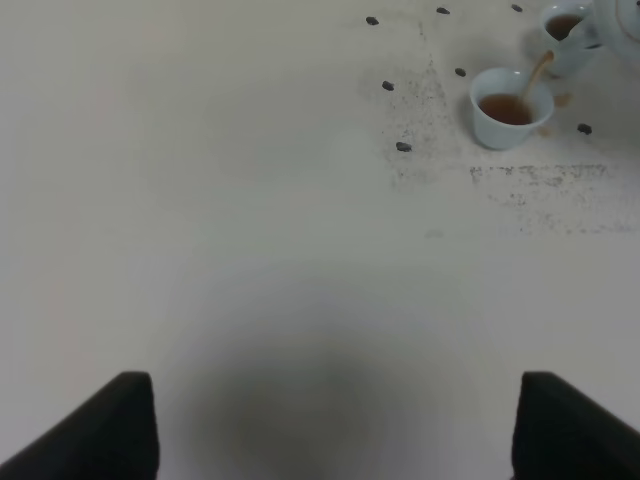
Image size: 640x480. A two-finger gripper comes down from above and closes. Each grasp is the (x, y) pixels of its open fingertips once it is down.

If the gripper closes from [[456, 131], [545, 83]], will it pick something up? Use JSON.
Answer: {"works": false, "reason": "blocked"}

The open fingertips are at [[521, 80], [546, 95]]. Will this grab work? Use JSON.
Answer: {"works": false, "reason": "blocked"}

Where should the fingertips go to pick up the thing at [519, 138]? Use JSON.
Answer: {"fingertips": [[450, 111], [546, 124]]}

